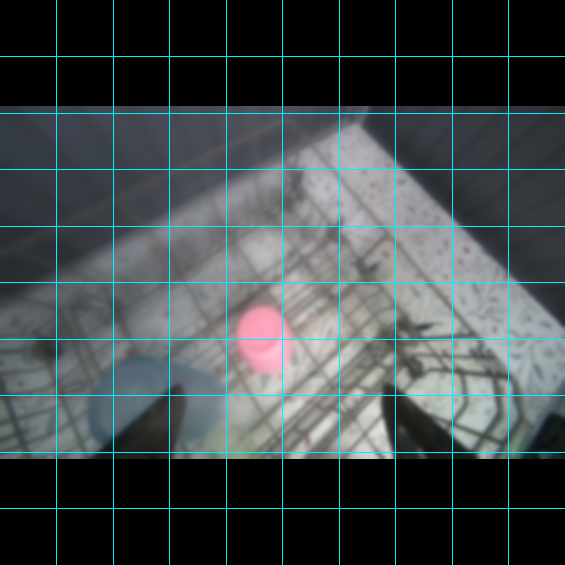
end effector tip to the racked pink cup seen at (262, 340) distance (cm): 13.0
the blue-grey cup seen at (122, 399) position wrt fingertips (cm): 13.3 to the left, 6.9 down and 4.8 forward
